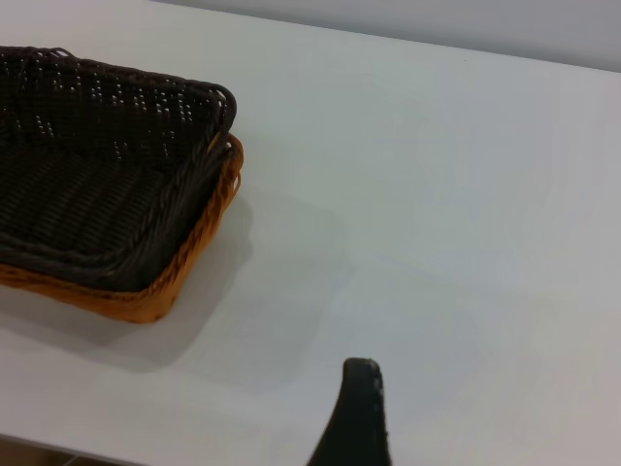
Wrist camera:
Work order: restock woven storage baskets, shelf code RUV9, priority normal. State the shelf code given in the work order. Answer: The shelf code is RUV9.
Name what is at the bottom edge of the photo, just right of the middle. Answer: It is a black gripper finger.
Depth to the surface at (81,287), please. (in centimetres) Number only. Answer: 45.5
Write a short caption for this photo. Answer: Nested baskets on a white table
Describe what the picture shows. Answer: A dark woven basket sits inside an orange-brown one at the left of a mostly empty white tabletop, with a black gripper finger reaching in from below.
Which is the far one, the surface at (443,275) or the brown basket at (166,291)? Answer: surface at (443,275)
